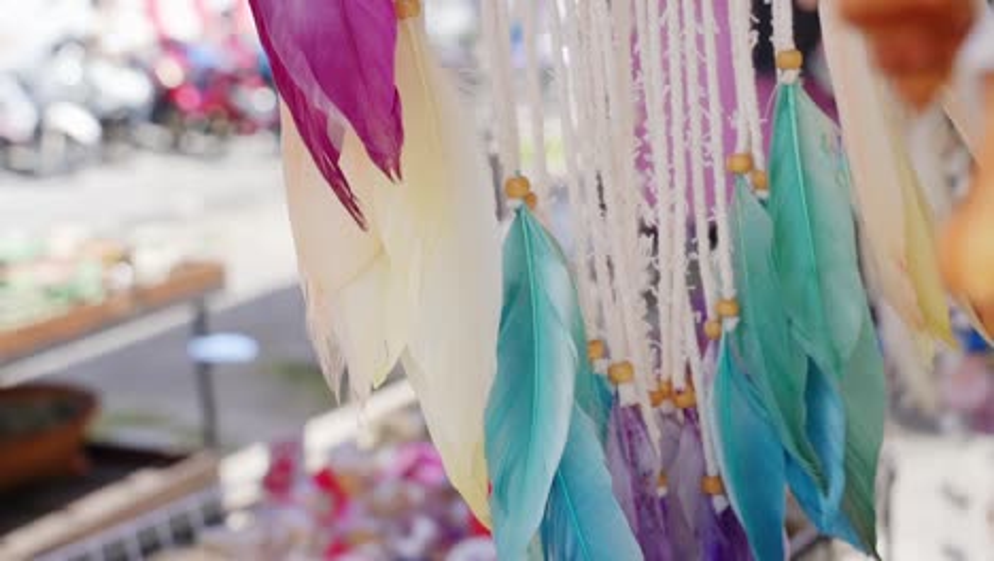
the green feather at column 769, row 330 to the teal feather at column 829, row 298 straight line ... 0.7 inches
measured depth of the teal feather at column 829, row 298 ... 21.9 inches
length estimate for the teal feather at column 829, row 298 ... 5.0 inches
